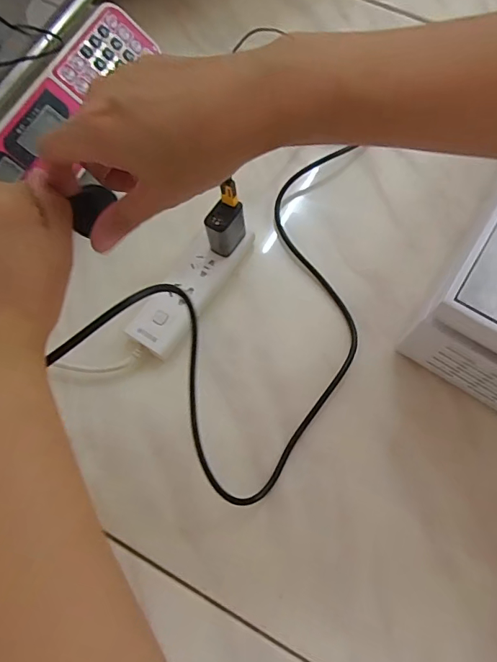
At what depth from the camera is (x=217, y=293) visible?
502mm

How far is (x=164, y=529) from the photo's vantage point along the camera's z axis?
0.439 m

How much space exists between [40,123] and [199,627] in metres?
0.535

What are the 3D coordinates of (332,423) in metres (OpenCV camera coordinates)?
(0.088, 0.097, 0.476)

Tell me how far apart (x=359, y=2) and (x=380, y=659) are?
85.8 cm

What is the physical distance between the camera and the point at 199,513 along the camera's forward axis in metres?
0.444

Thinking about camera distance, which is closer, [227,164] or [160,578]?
[227,164]

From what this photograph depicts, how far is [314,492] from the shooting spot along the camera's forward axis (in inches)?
17.76

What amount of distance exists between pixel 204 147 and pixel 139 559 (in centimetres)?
37.9

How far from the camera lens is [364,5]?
702mm

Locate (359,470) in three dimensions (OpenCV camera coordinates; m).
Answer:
(0.114, 0.143, 0.463)

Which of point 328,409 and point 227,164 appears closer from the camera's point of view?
point 227,164

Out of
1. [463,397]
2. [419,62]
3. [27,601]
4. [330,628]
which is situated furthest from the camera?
[463,397]

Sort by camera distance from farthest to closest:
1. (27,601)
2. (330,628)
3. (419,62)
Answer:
(330,628), (419,62), (27,601)

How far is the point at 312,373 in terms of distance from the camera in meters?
0.491

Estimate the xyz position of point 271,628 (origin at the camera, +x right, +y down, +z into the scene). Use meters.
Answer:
(0.020, 0.269, 0.409)

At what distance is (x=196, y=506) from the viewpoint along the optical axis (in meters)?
0.446

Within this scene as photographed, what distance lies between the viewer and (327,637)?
40.7 cm

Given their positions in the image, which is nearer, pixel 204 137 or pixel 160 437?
pixel 204 137

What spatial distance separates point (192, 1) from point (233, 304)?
1.629ft

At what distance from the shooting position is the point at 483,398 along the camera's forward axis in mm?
450

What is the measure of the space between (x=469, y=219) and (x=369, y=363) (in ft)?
0.676

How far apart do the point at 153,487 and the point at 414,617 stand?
0.895 feet
